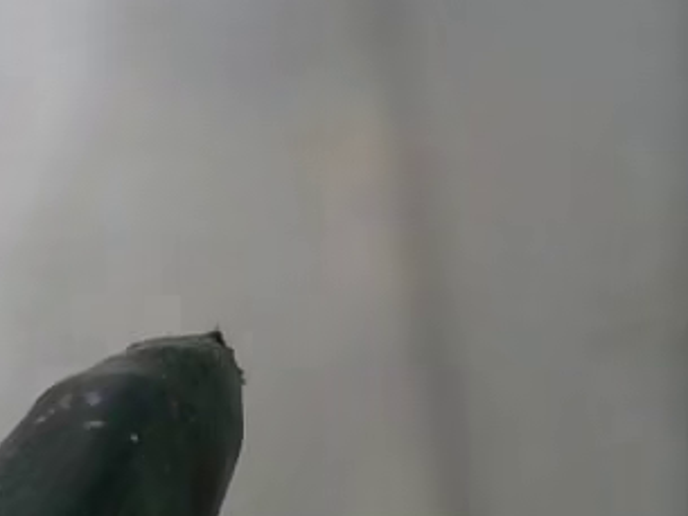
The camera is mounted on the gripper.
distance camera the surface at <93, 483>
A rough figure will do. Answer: 7 cm
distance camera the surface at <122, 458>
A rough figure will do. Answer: 7 cm
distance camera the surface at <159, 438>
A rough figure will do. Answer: 8 cm
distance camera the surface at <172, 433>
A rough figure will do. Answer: 8 cm
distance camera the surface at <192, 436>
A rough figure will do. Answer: 9 cm
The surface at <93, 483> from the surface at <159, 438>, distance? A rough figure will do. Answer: 1 cm
